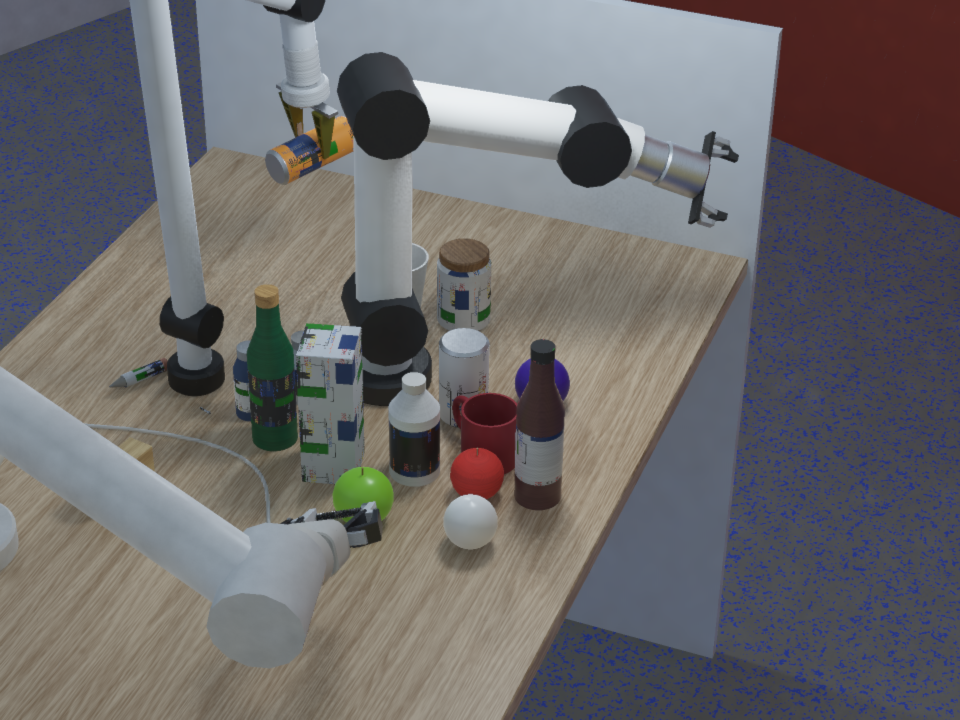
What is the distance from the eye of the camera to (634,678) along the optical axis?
3445mm

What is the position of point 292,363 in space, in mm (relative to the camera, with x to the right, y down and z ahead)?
(-240, 4, 2566)

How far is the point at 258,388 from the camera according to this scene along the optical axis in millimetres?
2566

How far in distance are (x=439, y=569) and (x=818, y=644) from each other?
1.287 meters

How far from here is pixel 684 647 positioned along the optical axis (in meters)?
3.498

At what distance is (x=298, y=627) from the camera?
203.3cm

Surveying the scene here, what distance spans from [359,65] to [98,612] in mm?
745

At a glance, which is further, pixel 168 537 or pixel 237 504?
pixel 237 504

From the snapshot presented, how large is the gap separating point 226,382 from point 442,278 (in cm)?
33.4

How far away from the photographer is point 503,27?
296.2cm

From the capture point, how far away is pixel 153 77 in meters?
2.434

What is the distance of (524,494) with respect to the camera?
8.266 feet

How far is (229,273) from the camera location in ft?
9.747

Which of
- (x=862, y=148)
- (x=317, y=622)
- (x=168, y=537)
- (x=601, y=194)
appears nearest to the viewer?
(x=168, y=537)

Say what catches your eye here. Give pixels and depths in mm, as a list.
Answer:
- can (461, 368): 2604 mm

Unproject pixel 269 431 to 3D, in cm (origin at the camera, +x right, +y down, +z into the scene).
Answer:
(-27.3, 9.3, 260.1)

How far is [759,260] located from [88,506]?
8.806ft

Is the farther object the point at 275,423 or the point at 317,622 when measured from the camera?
the point at 275,423
